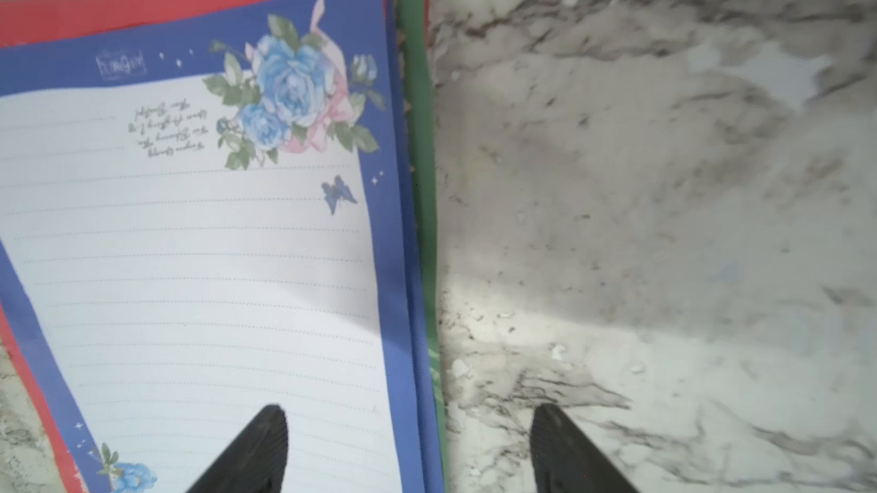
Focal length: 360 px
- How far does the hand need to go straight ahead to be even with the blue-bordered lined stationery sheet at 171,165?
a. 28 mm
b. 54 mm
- b.
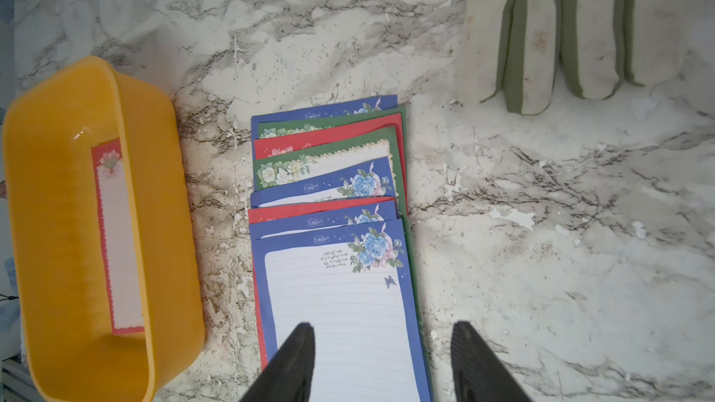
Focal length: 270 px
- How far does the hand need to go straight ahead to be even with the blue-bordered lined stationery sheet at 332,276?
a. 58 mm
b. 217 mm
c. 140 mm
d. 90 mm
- c.
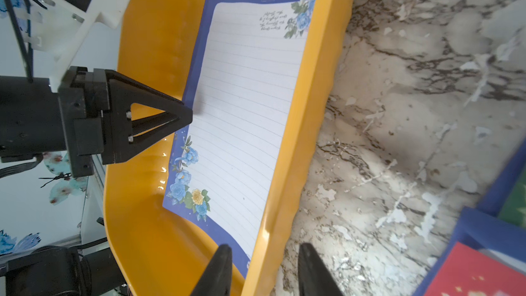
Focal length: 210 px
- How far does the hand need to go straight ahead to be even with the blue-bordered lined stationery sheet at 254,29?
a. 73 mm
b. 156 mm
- b.
